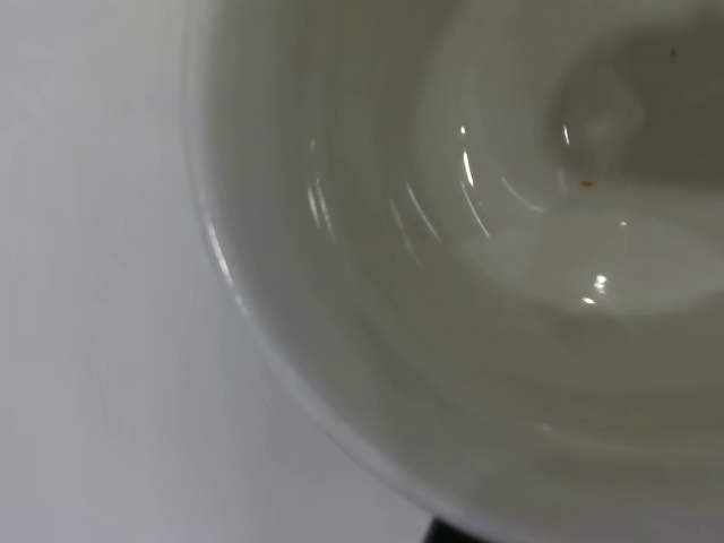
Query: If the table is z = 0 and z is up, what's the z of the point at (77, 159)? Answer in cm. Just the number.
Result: 0.0
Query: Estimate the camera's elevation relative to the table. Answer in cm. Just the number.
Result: 16.8
